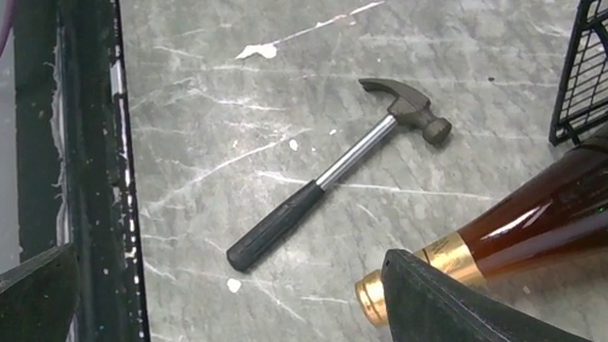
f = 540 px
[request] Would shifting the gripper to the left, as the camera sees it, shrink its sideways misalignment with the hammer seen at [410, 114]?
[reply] no
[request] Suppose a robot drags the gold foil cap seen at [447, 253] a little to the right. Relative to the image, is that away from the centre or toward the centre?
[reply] away from the centre
